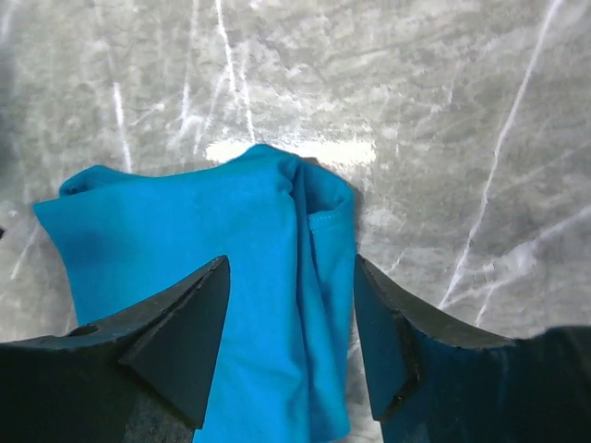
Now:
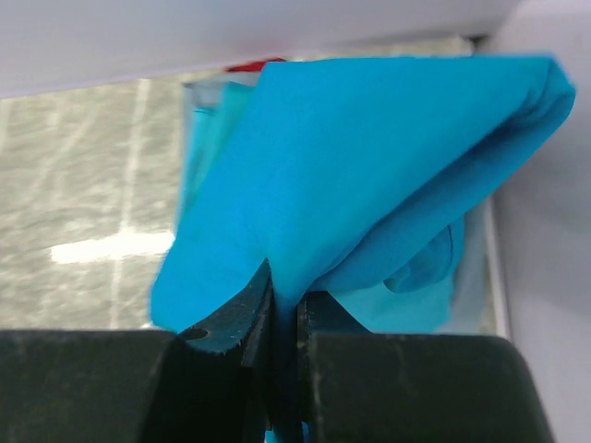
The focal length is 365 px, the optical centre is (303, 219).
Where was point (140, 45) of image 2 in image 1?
out of view
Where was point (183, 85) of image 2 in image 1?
out of view
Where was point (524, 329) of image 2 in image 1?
out of view
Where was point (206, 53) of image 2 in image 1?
out of view
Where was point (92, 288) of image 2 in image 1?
[450, 140]
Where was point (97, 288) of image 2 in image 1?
[460, 141]
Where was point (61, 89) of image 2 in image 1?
out of view
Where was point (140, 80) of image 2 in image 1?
out of view
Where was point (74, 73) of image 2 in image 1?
out of view
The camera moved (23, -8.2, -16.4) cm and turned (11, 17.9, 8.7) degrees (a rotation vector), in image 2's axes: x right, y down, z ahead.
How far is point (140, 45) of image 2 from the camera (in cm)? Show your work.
Same point in image 1: out of view, so can't triangulate
Estimated depth ≈ 31.8 cm
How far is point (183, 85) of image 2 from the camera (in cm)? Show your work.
Same point in image 1: out of view, so can't triangulate
Estimated depth ≈ 37.1 cm
